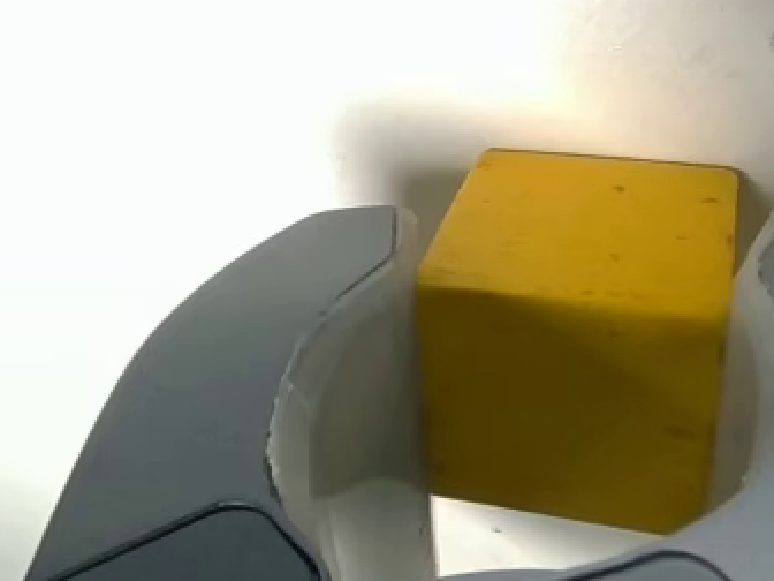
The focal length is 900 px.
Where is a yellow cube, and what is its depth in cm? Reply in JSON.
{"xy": [581, 335], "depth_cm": 11.0}
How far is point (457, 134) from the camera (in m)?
0.149
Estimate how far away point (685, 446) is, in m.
0.113
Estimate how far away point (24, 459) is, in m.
0.246
